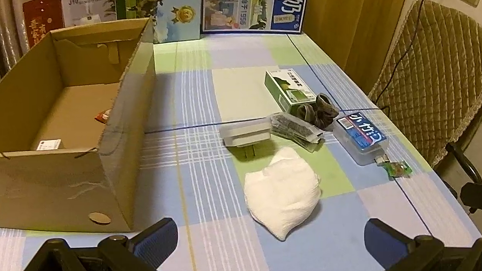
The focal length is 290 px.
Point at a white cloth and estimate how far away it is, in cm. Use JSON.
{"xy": [282, 194], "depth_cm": 32.1}
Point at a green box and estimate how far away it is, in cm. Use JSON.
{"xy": [290, 92], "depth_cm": 48.3}
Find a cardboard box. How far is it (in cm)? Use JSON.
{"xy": [79, 73], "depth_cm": 45.5}
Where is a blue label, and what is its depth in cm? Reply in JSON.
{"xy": [363, 132], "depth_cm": 42.0}
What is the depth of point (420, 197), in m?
0.383
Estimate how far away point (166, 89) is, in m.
0.499
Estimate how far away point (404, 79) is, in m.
0.925
